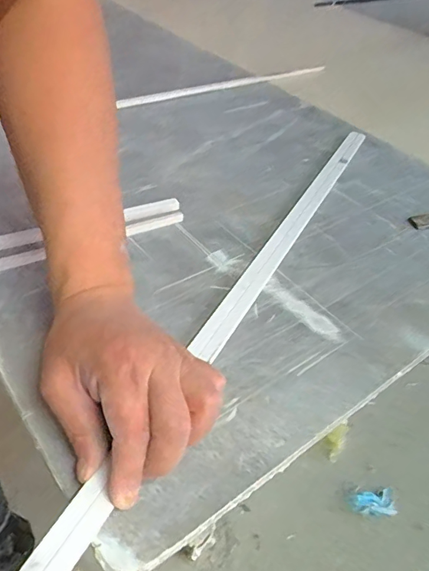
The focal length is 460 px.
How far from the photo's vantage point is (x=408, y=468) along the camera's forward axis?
1.141 meters

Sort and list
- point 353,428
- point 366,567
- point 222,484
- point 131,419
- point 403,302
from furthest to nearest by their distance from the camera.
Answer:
point 353,428, point 366,567, point 403,302, point 222,484, point 131,419

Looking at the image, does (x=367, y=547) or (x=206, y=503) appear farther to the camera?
(x=367, y=547)

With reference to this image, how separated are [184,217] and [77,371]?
0.249 meters

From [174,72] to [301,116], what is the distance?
0.295m

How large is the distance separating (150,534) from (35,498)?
0.888 meters

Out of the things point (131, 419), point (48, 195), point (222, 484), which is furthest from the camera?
point (48, 195)

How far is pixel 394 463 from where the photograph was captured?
3.757 ft

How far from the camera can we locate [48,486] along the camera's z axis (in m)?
1.015

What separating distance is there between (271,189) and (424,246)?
0.187m

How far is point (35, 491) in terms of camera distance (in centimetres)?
100.4

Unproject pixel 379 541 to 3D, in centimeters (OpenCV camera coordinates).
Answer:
(36.5, 56.7, 98.9)

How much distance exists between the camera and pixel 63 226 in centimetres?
30.9

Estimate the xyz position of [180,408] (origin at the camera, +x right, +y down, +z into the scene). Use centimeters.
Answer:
(-1.9, 7.1, 26.0)

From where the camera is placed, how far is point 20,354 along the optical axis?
13.33 inches

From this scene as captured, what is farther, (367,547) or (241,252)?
(367,547)

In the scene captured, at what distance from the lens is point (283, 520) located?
1021 millimetres

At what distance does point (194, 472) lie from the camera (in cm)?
28.7

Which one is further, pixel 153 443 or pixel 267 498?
pixel 267 498

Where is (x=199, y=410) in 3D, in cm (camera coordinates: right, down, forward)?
(-0.9, 7.6, 27.4)

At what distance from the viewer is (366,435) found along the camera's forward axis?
3.906 ft

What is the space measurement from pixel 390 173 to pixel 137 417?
0.499 meters

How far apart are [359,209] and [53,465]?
1.376ft
